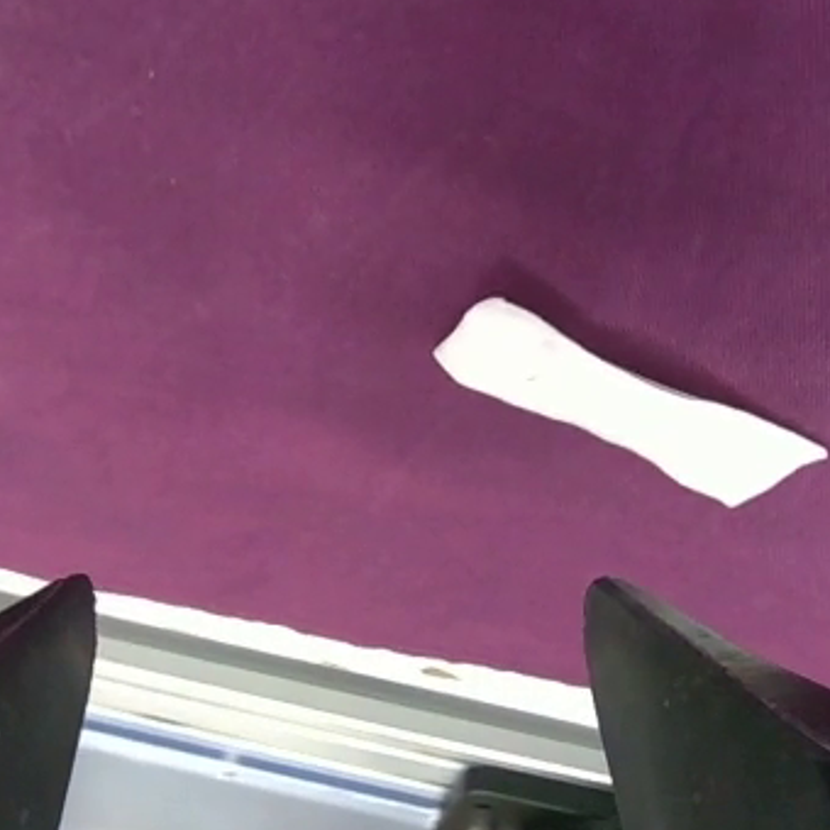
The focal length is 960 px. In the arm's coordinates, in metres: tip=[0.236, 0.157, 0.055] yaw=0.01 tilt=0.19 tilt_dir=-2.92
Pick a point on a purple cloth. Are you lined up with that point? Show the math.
Purple cloth: at (30, 225)
Where the gripper would land: (385, 382)
Gap right in the image: about -0.062 m
Gap up in the image: about 0.028 m
Image right, in the arm's axes = (cos(yaw), sin(yaw)) = (cos(0.01), sin(0.01)) = (1.000, 0.010)
Image up, in the arm's axes = (-sin(yaw), cos(yaw)) = (-0.010, 1.000)
Move = gap right * image right + gap up * image up = -0.062 * (1.000, 0.010) + 0.028 * (-0.010, 1.000) = (-0.062, 0.027) m
New position = tip + move = (0.236, 0.157) + (-0.062, 0.027) = (0.174, 0.184) m
Length of the move = sqrt((-0.062)^2 + 0.027^2) = 0.068 m
Lined up (within 0.02 m)? 0.068 >= 0.02, so no
